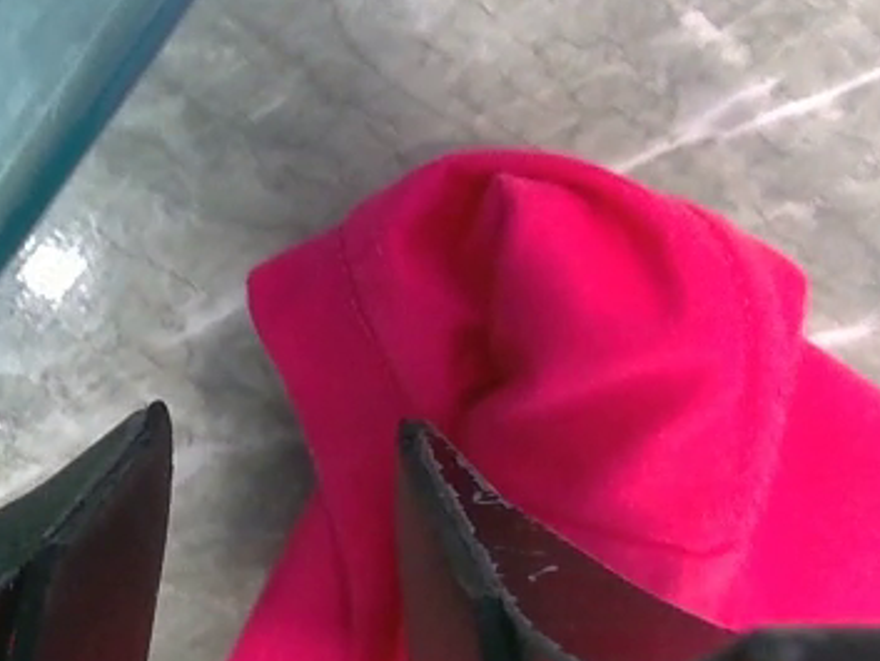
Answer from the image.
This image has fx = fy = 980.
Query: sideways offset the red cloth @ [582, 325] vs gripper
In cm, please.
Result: 4.1 right
